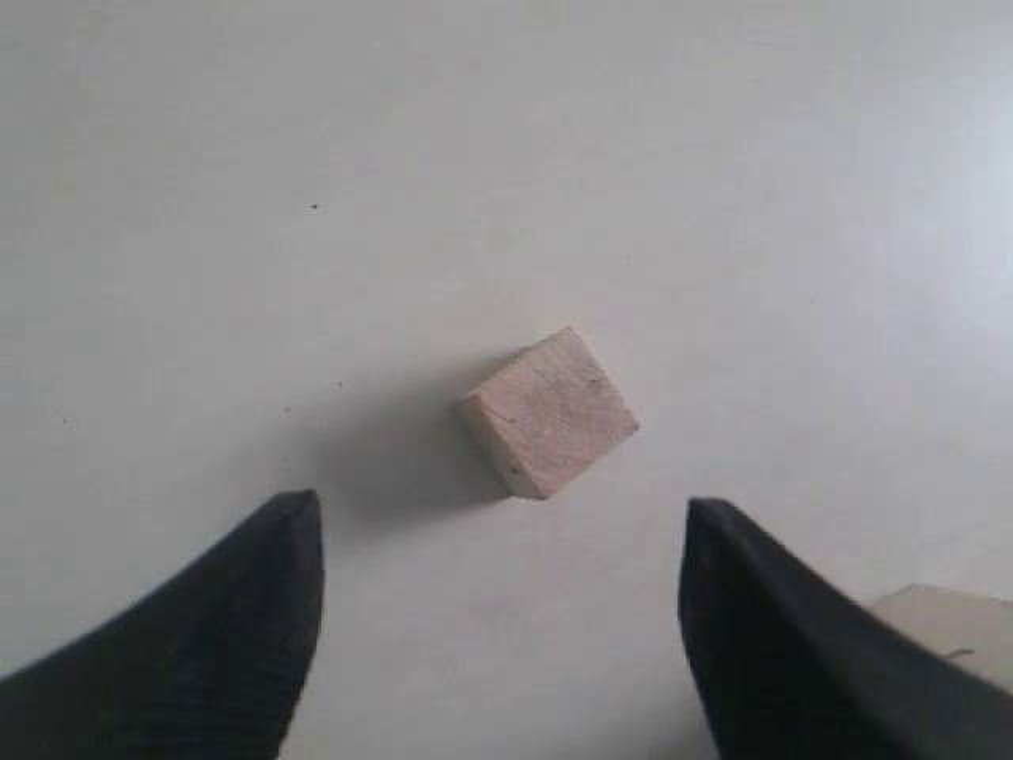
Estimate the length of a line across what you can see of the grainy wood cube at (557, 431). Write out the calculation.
Actual span ≈ 3.9 cm
Edges: (510, 363), (584, 470)
Span in the image = √((584 − 510)² + (470 − 363)²) = 130 px
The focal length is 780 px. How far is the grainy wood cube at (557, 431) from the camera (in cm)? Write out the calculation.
Distance from the camera = focal length × actual span / span in the image = 780 × 3.9 / 130 = 23.4 cm
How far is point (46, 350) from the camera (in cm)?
24.2
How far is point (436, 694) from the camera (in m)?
0.25
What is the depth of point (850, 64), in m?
0.33
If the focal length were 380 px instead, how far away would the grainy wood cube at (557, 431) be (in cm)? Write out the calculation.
Distance from the camera = focal length × actual span / span in the image = 380 × 3.9 / 130 = 11.4 cm
